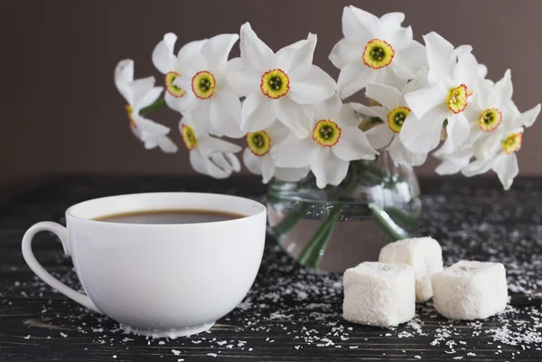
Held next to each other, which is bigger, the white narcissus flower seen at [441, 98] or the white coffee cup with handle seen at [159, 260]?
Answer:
Going with the white coffee cup with handle.
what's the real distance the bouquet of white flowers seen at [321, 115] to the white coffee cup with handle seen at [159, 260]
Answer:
Around 13.0 cm, point to point.
